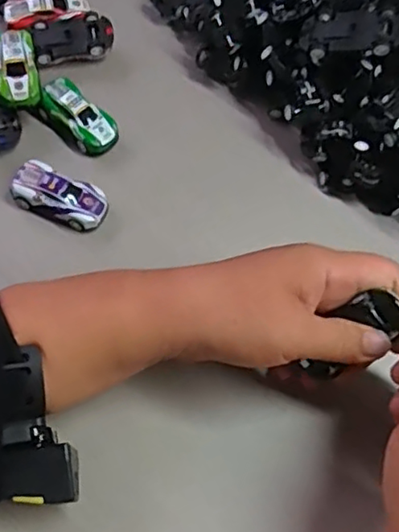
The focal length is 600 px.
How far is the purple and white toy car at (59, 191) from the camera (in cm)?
39.7
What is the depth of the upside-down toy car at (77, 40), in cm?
44.3
